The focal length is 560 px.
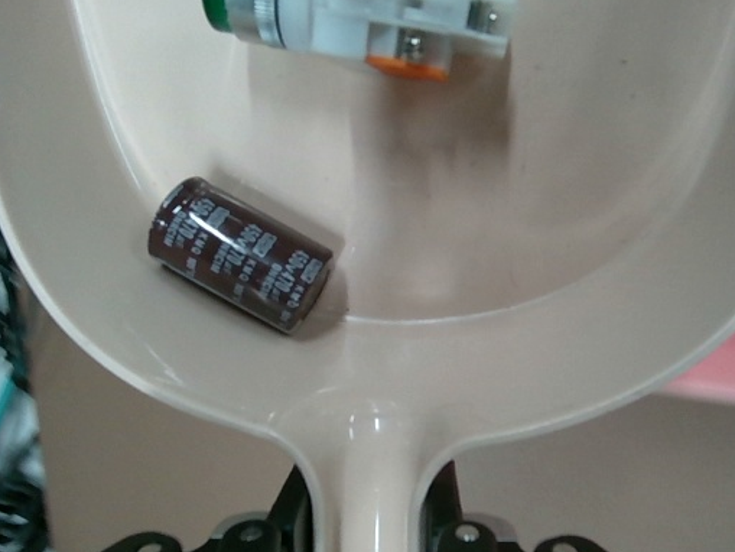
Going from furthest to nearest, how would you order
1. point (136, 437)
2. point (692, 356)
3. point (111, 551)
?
point (136, 437) → point (692, 356) → point (111, 551)

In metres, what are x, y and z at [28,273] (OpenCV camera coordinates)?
(-0.086, 0.000, 0.148)

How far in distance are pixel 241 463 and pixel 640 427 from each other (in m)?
0.286

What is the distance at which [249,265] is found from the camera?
0.591 feet

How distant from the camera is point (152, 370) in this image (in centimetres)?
15.0

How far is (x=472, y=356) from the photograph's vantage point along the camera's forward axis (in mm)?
176

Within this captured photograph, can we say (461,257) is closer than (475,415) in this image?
No

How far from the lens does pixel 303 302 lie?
0.181 metres

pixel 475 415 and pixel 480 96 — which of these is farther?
pixel 480 96

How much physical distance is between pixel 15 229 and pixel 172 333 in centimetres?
4.7

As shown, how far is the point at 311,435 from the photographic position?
0.478 ft

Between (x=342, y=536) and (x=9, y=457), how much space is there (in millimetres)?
441

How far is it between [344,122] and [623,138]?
88mm

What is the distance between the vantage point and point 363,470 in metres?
0.141

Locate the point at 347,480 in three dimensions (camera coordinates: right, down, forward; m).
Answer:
(-0.005, 0.051, 0.139)

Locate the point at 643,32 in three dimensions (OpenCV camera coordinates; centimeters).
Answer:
(8.2, -7.2, 16.2)

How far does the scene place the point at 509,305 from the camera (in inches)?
7.32

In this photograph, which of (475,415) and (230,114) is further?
(230,114)

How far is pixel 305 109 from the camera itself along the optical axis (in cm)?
18.6

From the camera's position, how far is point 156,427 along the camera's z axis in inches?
16.98

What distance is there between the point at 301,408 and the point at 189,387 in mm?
30

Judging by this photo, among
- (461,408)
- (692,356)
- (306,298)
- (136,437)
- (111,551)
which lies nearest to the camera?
(111,551)

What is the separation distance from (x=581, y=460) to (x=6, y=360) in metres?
0.436
